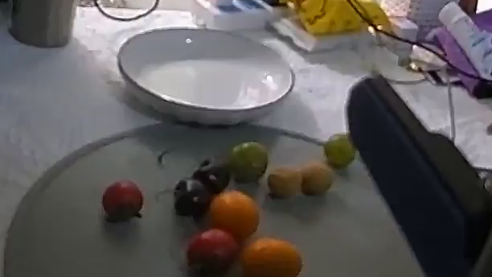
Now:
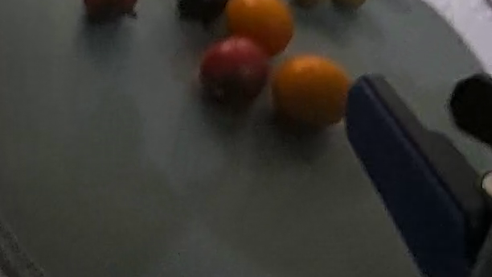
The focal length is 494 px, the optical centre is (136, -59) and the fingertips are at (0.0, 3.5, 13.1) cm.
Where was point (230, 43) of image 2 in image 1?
[209, 233]
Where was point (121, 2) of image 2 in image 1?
[130, 208]
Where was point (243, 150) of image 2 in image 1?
out of view
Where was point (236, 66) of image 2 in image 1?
[212, 249]
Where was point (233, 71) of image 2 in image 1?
[210, 253]
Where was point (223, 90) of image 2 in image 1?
[201, 267]
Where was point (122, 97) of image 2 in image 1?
[132, 272]
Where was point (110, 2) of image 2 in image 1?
[122, 207]
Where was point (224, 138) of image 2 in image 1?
out of view
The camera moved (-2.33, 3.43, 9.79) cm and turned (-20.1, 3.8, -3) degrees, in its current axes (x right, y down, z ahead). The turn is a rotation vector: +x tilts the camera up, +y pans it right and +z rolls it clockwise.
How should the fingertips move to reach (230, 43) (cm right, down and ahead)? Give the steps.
Match in image 1: (209, 233)
Lens distortion: too large to triangulate
Depth ≈ 20.9 cm
Right of the camera = (x − centre x) × depth ÷ focal length = (230 − 136) × 20.9 ÷ 494 = 4.0 cm
Down from the camera = (y − centre y) × depth ÷ focal length = (43 − (-59)) × 20.9 ÷ 494 = 4.3 cm
From the fingertips = (right, down, depth) − fingertips = (4.0, 4.3, 20.9) − (0.0, 3.5, 13.1) = (4.0, 0.8, 7.8) cm
Between the fingers? no
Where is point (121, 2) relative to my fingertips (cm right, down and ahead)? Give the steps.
Match in image 1: (130, 208)
Lens distortion: significant, but it mostly cancels in the depth
Without the rotation = (130, 208) rotated by (20.1, -3.8, 3) degrees = (91, 12)
Parallax in x = 91 − 121 = -30 px
Pixels from centre = 91 − 136 = -45 px
Depth = (focal length × move right − pixels from centre × move ahead) ÷ parallax = (494 × (-2.33) − (-45) × 9.79) ÷ (-30) = (-1151.02 − (-440.55)) ÷ (-30) = -710.47 ÷ (-30) = 23.7 cm
Right of the camera = (x − centre x) × depth ÷ focal length = (121 − 136) × 23.7 ÷ 494 = -0.7 cm
Down from the camera = (y − centre y) × depth ÷ focal length = (2 − (-59)) × 23.7 ÷ 494 = 2.9 cm
From the fingertips = (right, down, depth) − fingertips = (-0.7, 2.9, 23.7) − (0.0, 3.5, 13.1) = (-0.7, -0.6, 10.6) cm
Between the fingers? no
